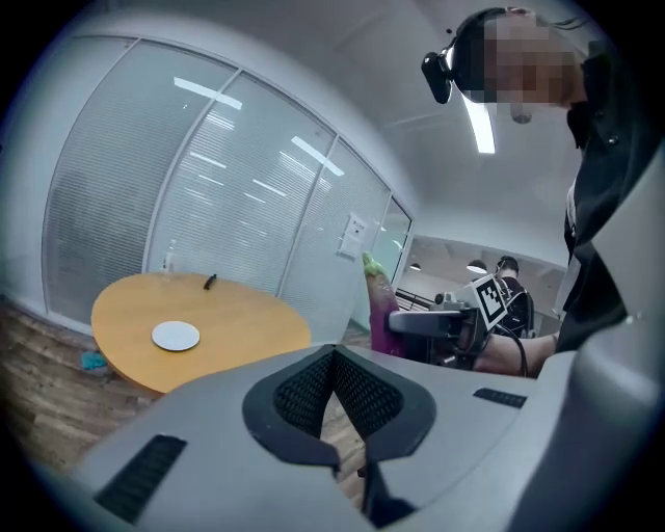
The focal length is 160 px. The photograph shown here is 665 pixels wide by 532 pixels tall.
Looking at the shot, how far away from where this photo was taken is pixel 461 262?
380.4cm

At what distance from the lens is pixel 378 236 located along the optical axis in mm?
2127

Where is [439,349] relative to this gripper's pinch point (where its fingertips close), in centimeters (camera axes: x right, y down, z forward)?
(14.6, 6.8, 7.7)

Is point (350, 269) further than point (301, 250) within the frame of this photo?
Yes

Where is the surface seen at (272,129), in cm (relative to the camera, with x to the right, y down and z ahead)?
(-49.4, -113.0, 100.2)

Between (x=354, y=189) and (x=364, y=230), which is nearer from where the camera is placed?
(x=354, y=189)

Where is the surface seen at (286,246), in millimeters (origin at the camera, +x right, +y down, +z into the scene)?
(-412, -173, 1350)

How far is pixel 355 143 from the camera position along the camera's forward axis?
1508mm

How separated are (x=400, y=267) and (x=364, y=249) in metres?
1.073

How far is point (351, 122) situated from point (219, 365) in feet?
7.429

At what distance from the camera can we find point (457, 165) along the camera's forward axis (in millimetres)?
2241

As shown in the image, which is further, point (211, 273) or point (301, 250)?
point (301, 250)

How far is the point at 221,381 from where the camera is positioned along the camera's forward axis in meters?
0.057

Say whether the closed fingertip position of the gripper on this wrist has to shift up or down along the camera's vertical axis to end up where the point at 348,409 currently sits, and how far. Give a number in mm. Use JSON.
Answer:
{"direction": "down", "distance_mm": 40}

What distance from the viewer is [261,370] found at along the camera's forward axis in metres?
0.073

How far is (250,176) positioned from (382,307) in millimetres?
1314

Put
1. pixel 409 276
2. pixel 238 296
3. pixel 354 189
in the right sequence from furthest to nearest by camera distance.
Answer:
pixel 409 276
pixel 354 189
pixel 238 296

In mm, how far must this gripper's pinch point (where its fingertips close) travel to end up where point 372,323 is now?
87

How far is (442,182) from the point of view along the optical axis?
8.176 ft

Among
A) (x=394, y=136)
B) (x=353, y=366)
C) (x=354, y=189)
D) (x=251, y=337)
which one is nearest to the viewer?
(x=353, y=366)

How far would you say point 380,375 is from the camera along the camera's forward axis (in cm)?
6.9

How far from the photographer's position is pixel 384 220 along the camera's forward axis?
2.138 metres

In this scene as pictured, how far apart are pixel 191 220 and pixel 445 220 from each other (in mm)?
3326

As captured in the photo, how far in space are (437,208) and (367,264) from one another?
3.132m

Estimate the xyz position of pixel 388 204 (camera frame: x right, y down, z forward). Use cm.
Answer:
(77.8, -87.8, 206.2)

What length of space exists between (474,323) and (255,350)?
1.978ft

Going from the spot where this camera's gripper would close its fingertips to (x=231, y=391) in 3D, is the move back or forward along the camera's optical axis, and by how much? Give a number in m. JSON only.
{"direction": "back", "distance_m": 0.057}
